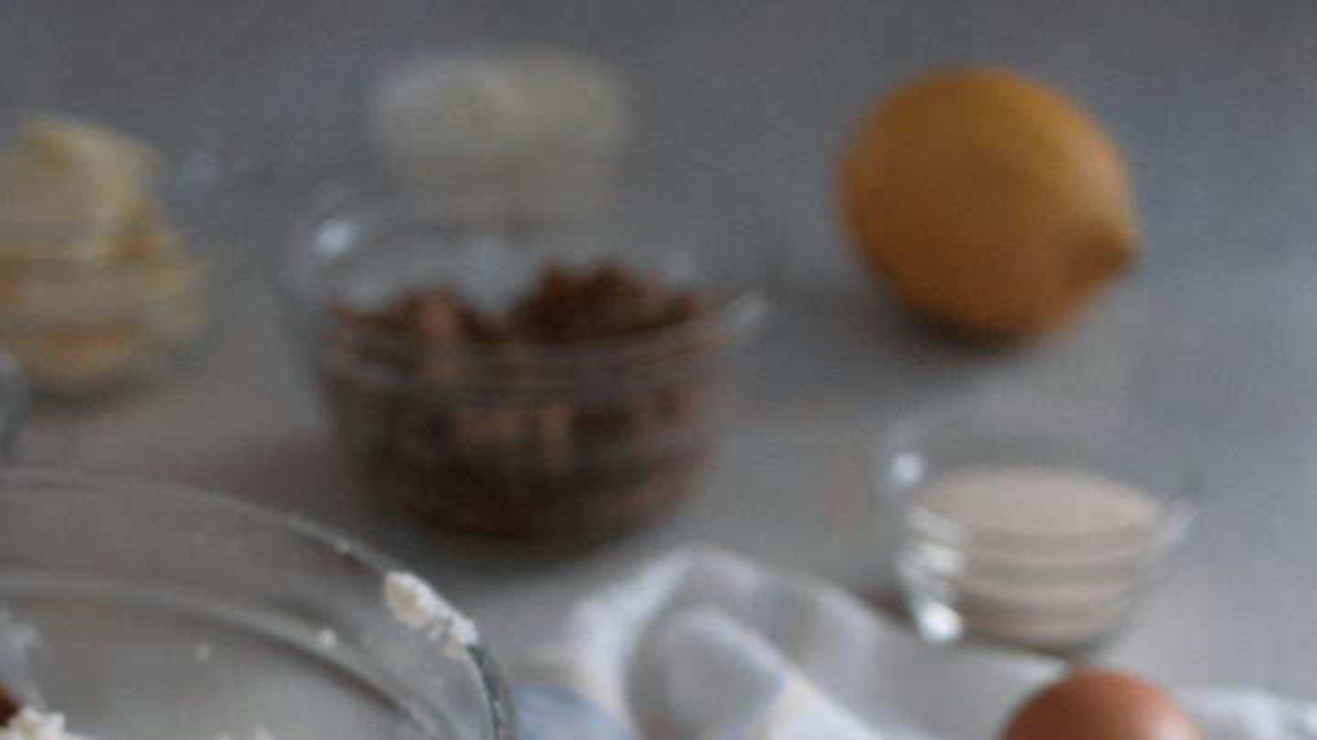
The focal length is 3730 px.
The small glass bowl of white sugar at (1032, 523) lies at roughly 84.3 centimetres from the camera.
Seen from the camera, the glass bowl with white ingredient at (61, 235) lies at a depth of 91.9 centimetres.
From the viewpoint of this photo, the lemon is 93.6 centimetres away.
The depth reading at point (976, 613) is 84.3 centimetres.
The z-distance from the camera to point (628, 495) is 86.4 centimetres.
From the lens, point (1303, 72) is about 112.8 centimetres away.
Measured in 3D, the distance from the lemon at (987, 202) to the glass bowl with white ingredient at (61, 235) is 23.1 centimetres.
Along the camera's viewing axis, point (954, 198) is 94.0 centimetres out.
